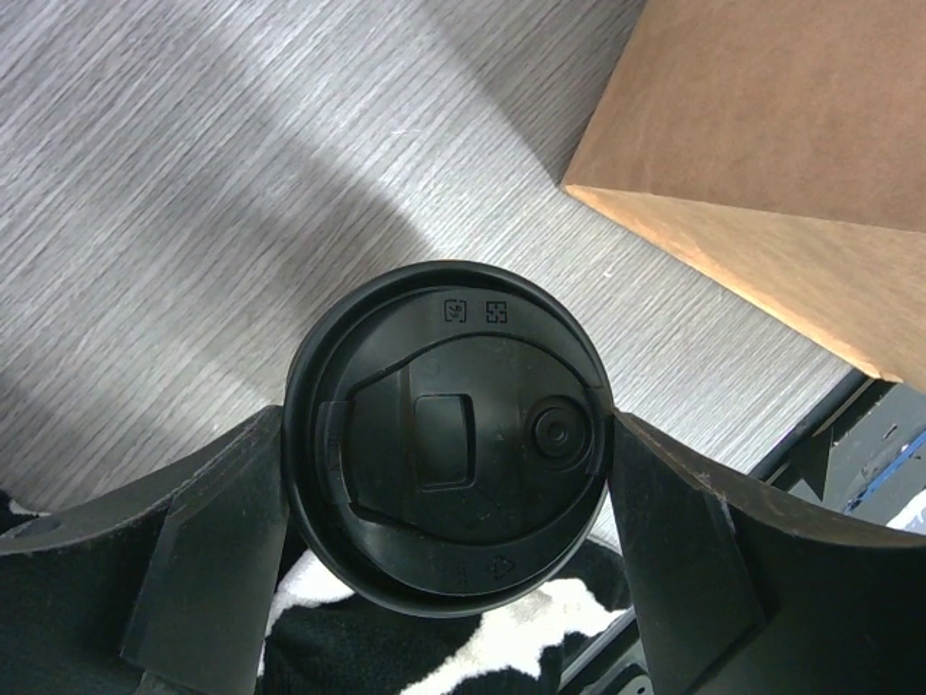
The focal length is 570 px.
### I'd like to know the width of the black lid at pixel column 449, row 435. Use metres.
0.078 m

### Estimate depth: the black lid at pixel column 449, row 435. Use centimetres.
13.2 cm

